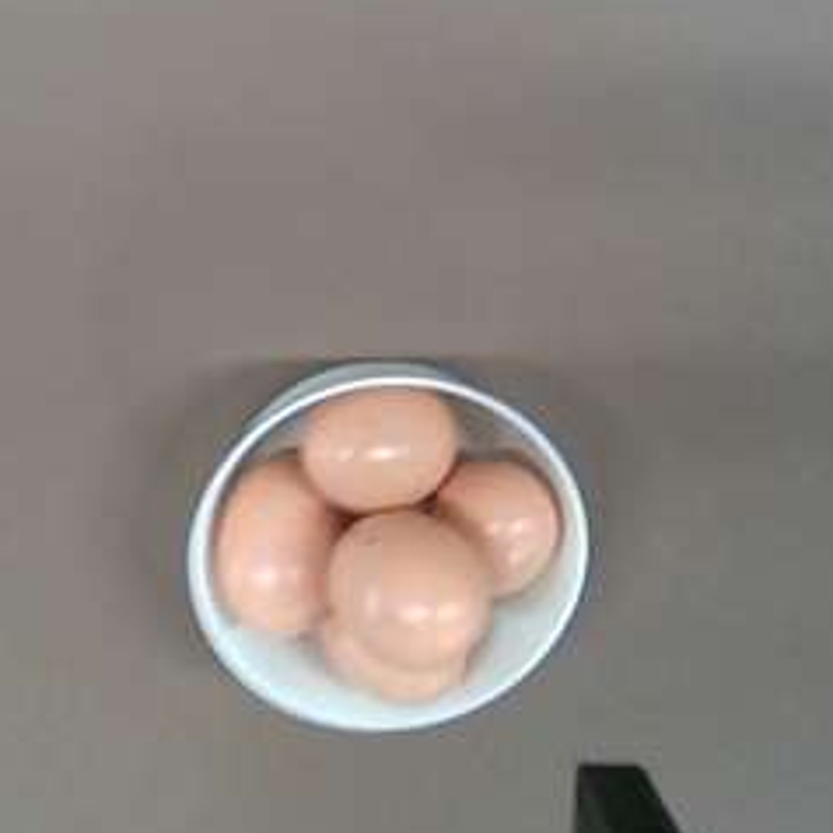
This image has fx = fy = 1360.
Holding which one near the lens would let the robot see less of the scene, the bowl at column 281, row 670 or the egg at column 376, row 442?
The bowl.
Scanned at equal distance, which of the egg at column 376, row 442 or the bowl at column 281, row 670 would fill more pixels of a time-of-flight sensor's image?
The bowl.
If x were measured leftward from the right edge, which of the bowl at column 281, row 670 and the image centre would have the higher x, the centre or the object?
The object.
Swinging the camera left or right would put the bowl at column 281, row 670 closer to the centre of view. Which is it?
Left.
